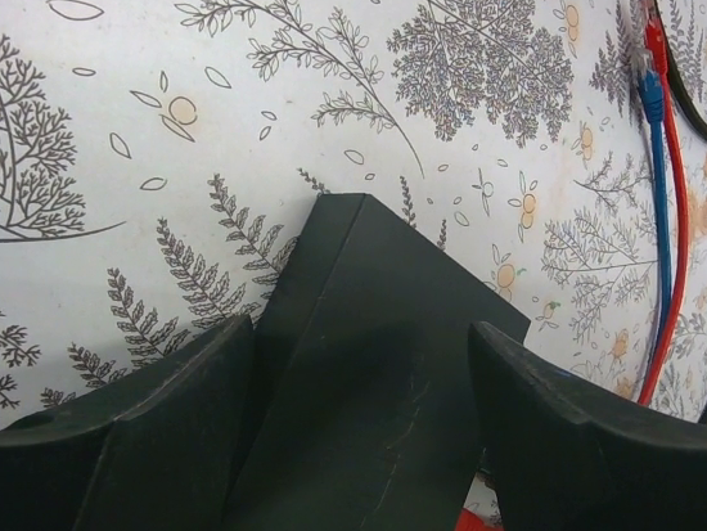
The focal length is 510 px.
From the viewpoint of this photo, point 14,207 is 116 millimetres away.
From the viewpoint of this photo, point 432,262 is 162 millimetres away.
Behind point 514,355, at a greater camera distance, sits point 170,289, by 28 millimetres.
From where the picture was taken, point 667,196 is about 331 millimetres away.
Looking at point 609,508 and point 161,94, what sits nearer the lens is point 609,508.
